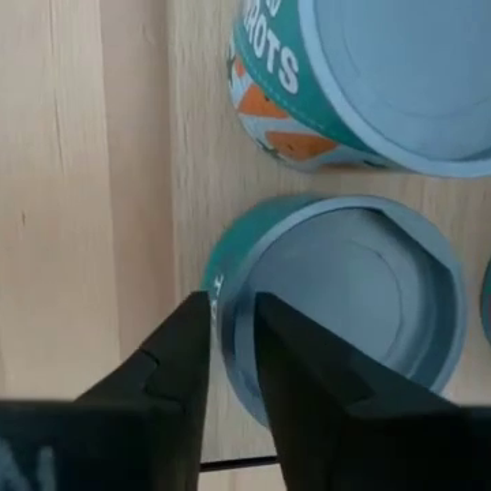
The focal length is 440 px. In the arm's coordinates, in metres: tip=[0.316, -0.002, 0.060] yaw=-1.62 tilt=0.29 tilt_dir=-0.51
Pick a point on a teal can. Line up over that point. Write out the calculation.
Teal can: at (338, 293)
Spot straight below the gripper: (227, 319)
Gap right in the picture ~ 0.028 m
Gap up in the picture ~ 0.006 m
Picture right, in the arm's axes = (cos(yaw), sin(yaw)) = (cos(-1.62), sin(-1.62)) = (-0.049, -0.999)
Picture up, in the arm's axes = (-sin(yaw), cos(yaw)) = (0.999, -0.049)
Move = gap right * picture right + gap up * picture up = 0.028 * (-0.049, -0.999) + 0.006 * (0.999, -0.049) = (0.005, -0.028) m
New position = tip + move = (0.316, -0.002) + (0.005, -0.028) = (0.321, -0.030) m
Distance to move = sqrt(0.005**2 + (-0.028)**2) = 0.028 m
Already lined up (within 0.02 m)? 0.028 >= 0.02, so no
